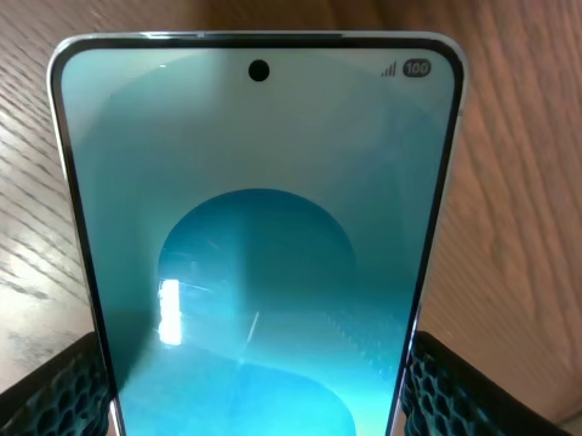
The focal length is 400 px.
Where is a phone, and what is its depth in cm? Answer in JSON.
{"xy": [258, 143], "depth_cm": 6.8}
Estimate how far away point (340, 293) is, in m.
0.081
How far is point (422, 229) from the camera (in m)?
0.075
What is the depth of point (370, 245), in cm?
7.6
